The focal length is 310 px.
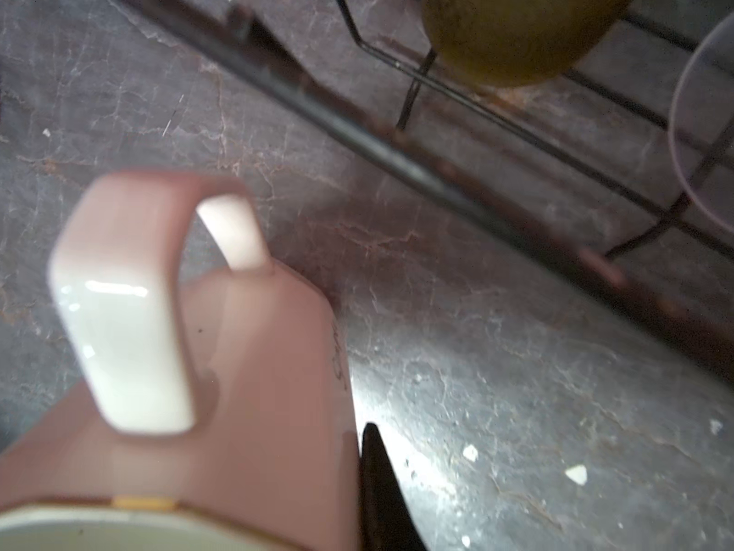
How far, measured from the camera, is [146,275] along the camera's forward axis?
1.73 inches

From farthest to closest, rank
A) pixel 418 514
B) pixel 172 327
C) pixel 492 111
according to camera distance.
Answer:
pixel 418 514
pixel 492 111
pixel 172 327

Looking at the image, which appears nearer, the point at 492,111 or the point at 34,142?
the point at 492,111

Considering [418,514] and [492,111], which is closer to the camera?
[492,111]

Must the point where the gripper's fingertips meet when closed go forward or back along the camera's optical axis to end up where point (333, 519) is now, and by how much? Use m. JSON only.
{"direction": "back", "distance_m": 0.038}

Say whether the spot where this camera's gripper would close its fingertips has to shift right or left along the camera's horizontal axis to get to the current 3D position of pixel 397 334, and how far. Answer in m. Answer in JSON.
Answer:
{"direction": "right", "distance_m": 0.024}

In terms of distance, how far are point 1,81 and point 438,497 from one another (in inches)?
13.53

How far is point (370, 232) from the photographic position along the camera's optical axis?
6.12 inches

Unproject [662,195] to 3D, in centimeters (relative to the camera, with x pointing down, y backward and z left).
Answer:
(-3.2, -14.0, -12.3)

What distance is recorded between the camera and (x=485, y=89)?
0.144m

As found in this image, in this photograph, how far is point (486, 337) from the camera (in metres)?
0.154

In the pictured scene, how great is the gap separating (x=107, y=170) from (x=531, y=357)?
249 millimetres

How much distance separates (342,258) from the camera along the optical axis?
0.518 ft

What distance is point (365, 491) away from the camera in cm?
6.7

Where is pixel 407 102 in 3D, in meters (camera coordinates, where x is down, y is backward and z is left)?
(-0.077, -0.147, -0.019)

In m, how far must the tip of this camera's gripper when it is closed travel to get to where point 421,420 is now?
0.078

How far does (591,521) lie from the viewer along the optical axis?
156mm

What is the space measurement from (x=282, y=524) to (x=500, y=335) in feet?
0.423

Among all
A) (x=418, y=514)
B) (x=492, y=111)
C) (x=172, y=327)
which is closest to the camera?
(x=172, y=327)

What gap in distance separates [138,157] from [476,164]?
7.22 inches

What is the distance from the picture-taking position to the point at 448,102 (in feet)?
0.477

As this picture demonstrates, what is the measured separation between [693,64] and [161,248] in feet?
0.652

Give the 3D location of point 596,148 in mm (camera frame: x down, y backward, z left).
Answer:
(-51, -141, -98)

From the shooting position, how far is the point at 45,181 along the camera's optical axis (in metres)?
0.174

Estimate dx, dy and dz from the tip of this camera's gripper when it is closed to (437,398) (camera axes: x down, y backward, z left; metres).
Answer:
(0.009, -0.064, -0.043)

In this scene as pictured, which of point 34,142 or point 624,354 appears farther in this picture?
point 34,142

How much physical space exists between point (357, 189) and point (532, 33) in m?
0.085
